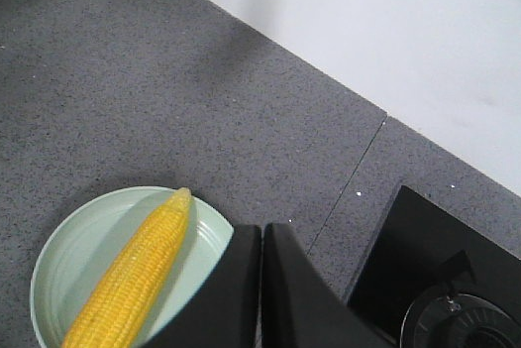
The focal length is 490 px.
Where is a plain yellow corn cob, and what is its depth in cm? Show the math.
Position in the image: (102, 332)
Endpoints: (111, 266), (157, 294)
Size in the image = √((157 − 111)² + (294 − 266)²) = 54 px
Actual size ≈ 4.7 cm
Distance = focal length × actual size ÷ size in the image = 490 × 4.7 ÷ 54 = 42.6 cm
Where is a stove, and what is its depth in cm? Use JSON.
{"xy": [476, 317], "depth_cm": 50.4}
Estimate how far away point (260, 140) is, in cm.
60.7
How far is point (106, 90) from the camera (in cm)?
58.3
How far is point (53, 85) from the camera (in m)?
0.564
